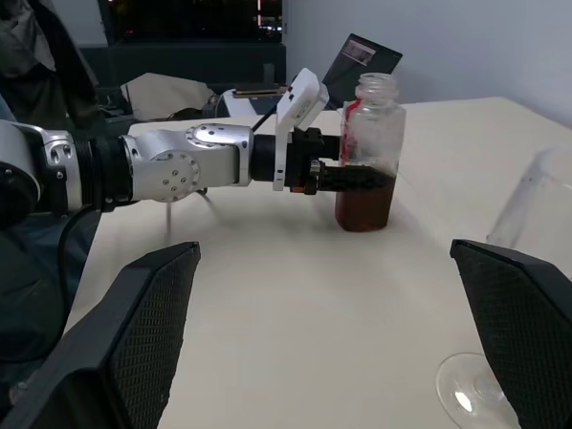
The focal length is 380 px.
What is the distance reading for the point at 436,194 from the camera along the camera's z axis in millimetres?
477

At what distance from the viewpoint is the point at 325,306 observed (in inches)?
12.73

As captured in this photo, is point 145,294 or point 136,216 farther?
point 136,216

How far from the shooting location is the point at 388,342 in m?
0.29

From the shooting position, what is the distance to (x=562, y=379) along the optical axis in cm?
6.2

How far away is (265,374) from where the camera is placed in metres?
0.27

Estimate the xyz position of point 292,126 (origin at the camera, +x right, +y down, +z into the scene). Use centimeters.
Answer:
(0.6, -8.5, 36.3)

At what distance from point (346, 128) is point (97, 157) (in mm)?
226

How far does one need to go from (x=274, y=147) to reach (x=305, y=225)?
0.09 meters

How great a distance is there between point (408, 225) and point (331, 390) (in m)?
0.22

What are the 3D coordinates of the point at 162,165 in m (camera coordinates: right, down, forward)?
(-0.112, -0.044, 0.341)

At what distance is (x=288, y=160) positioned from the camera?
1.234 feet

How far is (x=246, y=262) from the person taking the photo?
364 mm

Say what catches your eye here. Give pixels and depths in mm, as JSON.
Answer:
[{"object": "little drink", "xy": [363, 201], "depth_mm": 393}]

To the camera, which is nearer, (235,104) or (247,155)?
(247,155)

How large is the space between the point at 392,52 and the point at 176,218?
0.83 metres

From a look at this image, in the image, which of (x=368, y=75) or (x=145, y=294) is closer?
(x=145, y=294)

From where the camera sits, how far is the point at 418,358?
28.0 cm
